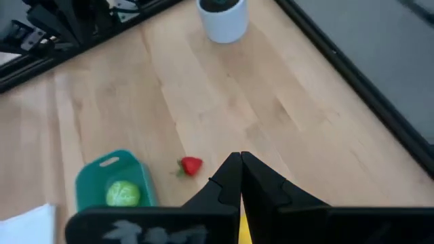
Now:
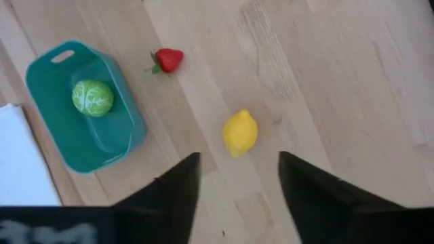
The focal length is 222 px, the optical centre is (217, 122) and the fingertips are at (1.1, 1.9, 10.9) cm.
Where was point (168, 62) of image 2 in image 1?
[191, 166]
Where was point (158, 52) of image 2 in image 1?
[183, 159]
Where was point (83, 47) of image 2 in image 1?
[129, 154]
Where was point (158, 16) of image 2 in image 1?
[185, 134]
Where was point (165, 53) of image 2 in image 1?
[189, 160]
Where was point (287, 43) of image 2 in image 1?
[284, 152]
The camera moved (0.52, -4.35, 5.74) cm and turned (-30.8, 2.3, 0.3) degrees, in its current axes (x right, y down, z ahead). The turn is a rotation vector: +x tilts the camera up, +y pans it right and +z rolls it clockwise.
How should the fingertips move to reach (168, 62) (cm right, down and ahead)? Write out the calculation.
Match in image 1: (191, 166)
Lens distortion: small
Without the rotation = (191, 166) rotated by (30.8, -2.3, -0.3) degrees = (180, 43)
Disparity in y = 43 − 62 = -19 px
Pixels from centre = 43 − 122 = -79 px
Depth = (focal length × move down − pixels from centre × move ahead) / disparity = (222 × (-4.35) − (-79) × 5.74) / (-19) = (-965.7 − (-453.46)) / (-19) = -512.24 / (-19) = 27.0 cm
Right of the camera = (x − centre x) × depth / focal length = (168 − 217) × 27.0 / 222 = -6.0 cm
Down from the camera = (y − centre y) × depth / focal length = (62 − 122) × 27.0 / 222 = -7.3 cm
From the fingertips = (right, down, depth) − fingertips = (-6.0, -7.3, 27.0) − (1.1, 1.9, 10.9) = (-7.1, -9.2, 16.1) cm
Would the fingertips close on that exact spot? no
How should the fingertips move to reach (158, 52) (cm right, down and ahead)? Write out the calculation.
Match in image 1: (183, 159)
Lens distortion: small
Without the rotation = (183, 159) rotated by (30.8, -2.3, -0.3) degrees = (171, 35)
Disparity in y = 35 − 52 = -17 px
Pixels from centre = 35 − 122 = -87 px
Depth = (focal length × move down − pixels from centre × move ahead) / disparity = (222 × (-4.35) − (-87) × 5.74) / (-17) = (-965.7 − (-499.38)) / (-17) = -466.32 / (-17) = 27.4 cm
Right of the camera ≈ -7.4 cm
Down from the camera ≈ -8.8 cm
From the fingertips = (right, down, depth) − fingertips = (-7.4, -8.8, 27.4) − (1.1, 1.9, 10.9) = (-8.5, -10.7, 16.5) cm
Would the fingertips close on that exact spot? no
